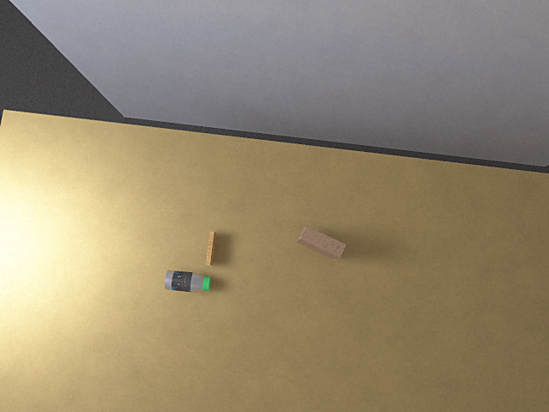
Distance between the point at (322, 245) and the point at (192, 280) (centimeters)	28.8 cm
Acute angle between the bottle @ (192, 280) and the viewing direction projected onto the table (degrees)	88°
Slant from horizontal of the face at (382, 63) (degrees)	90°
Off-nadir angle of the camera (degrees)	8°
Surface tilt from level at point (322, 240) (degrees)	0°
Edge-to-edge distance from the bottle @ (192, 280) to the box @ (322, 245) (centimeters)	20.3 cm
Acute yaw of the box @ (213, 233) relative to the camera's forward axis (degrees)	2°
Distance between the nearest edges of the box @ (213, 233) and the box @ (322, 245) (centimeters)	18.0 cm
